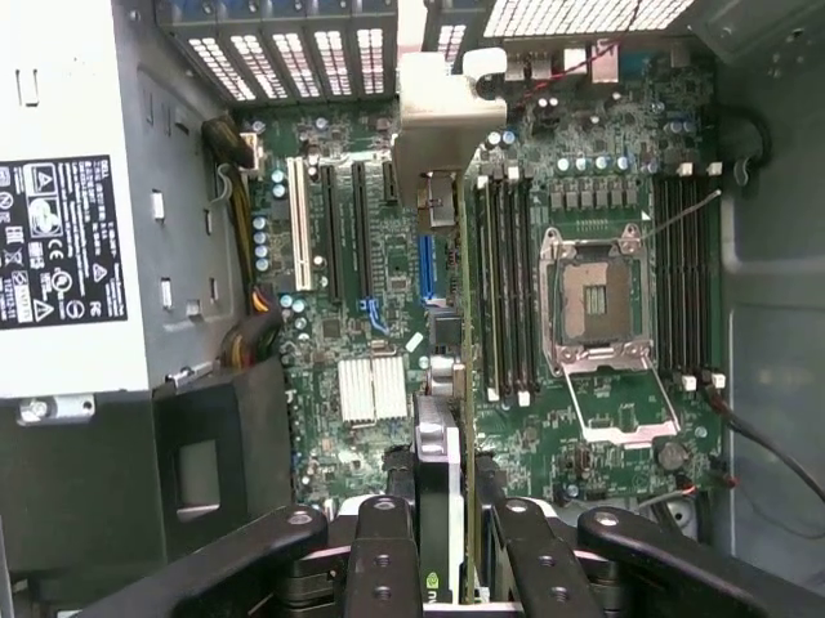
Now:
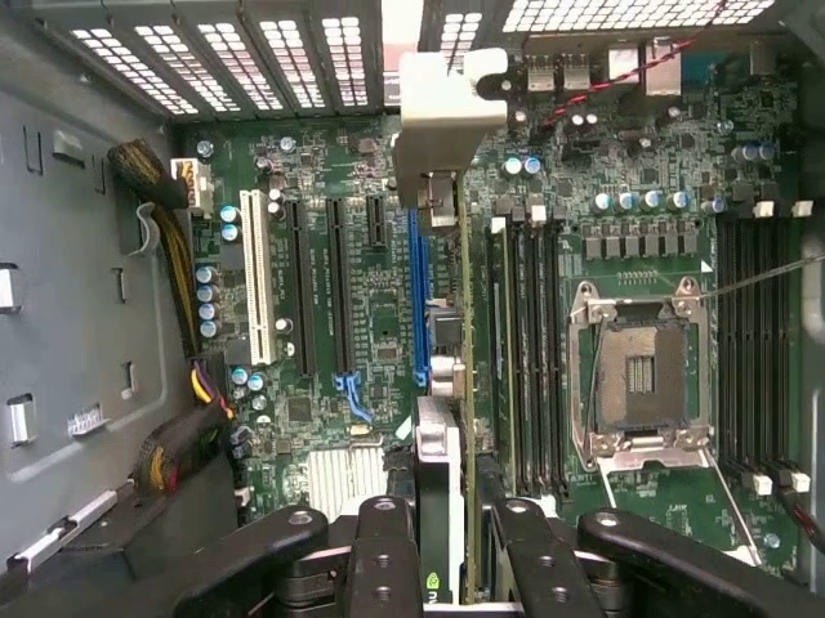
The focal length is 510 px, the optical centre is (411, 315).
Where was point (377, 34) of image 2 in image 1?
[394, 40]
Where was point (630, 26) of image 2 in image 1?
[578, 31]
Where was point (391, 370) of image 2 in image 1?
[402, 297]
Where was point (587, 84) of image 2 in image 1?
[549, 75]
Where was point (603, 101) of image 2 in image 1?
[563, 88]
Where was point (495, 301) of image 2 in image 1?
[481, 241]
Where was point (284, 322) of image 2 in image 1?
[320, 258]
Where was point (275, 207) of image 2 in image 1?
[313, 171]
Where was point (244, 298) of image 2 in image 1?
[289, 241]
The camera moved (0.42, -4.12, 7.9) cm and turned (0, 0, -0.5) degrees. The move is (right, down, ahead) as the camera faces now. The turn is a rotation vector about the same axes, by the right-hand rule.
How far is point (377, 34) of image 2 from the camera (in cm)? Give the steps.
Match in image 1: (394, 40)
Lens distortion: small
Corrected for the turn = (394, 40) rotated by (0, 0, 0.5) degrees = (396, 40)
Shift in x = 396 − 377 = 19 px
Pixels from centre = 396 − 411 = -15 px
Depth = (focal length × move right − pixels from centre × move ahead) / shift = (510 × 0.42 − (-15) × 7.9) / 19 = (214.2 − (-118.5)) / 19 = 332.7 / 19 = 17.5 cm
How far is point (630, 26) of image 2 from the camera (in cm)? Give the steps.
Match in image 1: (578, 31)
Lens distortion: small
Corrected for the turn = (578, 31) rotated by (0, 0, 0.5) degrees = (580, 32)
Shift in x = 580 − 630 = -50 px
Pixels from centre = 580 − 411 = 169 px
Depth = (focal length × move right − pixels from centre × move ahead) / shift = (510 × 0.42 − 169 × 7.9) / (-50) = (214.2 − 1335.1) / (-50) = -1120.9 / (-50) = 22.4 cm
